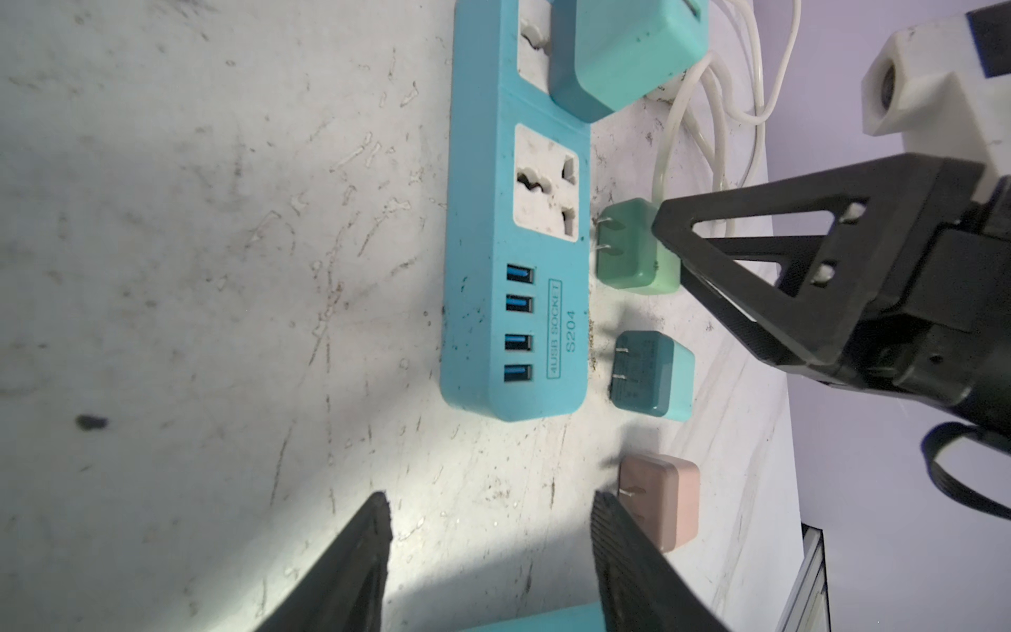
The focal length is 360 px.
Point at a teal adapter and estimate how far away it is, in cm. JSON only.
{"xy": [623, 45], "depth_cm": 10.7}
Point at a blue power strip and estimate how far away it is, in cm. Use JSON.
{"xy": [517, 273], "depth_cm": 12.4}
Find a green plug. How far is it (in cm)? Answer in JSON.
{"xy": [637, 266], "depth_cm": 17.9}
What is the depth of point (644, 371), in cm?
18.8
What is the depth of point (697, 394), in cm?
26.9
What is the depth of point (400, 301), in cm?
12.6
